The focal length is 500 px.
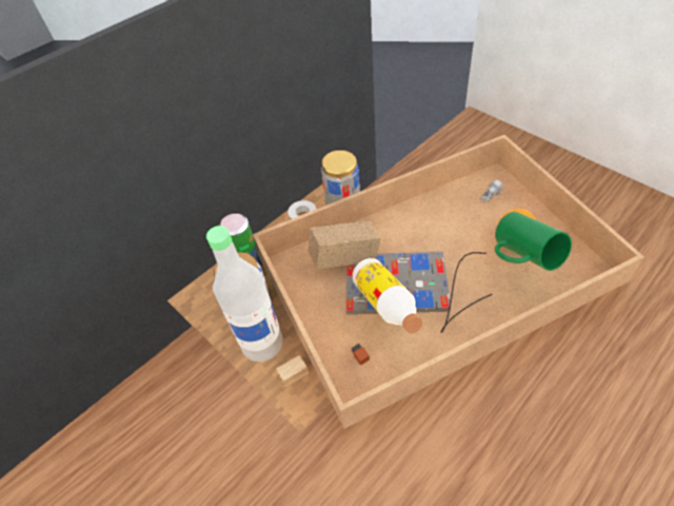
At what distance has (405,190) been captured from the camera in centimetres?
109.1

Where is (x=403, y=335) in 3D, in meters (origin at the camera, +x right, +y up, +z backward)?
(0.121, -0.149, -0.905)

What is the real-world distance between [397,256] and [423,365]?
0.891 feet

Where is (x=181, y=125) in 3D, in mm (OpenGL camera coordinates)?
(-348, 285, -1146)

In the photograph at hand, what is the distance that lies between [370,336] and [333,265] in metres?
0.154

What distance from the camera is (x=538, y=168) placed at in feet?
3.420

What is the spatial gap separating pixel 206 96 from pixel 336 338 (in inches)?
25.03

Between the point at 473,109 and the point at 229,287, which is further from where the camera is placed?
the point at 473,109

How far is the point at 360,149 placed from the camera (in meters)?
1.702

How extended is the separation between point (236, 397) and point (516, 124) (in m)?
0.920

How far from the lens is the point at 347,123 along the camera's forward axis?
157.6 cm

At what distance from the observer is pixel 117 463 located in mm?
811

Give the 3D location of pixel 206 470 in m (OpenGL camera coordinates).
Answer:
(-0.202, -0.338, -0.791)

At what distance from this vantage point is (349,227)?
97.6 centimetres

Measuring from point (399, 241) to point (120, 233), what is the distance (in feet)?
2.111

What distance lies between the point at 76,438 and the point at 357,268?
547 mm

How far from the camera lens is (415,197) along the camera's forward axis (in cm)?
111.9

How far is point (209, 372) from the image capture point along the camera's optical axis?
89.7cm

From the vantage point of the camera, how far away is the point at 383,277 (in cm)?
86.7
